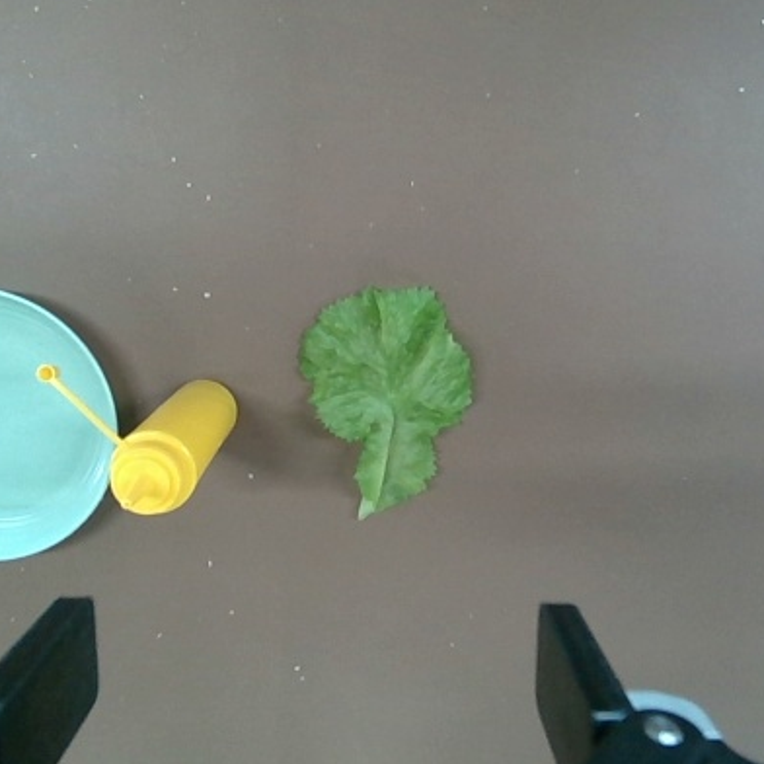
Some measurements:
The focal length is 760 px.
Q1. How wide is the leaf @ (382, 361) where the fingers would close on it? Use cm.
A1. 11.1 centimeters.

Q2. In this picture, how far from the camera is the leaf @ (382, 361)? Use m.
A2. 0.532 meters.

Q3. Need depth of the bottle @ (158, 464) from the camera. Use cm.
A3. 39.7 centimeters.

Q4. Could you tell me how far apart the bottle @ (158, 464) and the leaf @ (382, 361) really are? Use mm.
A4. 188 millimeters.

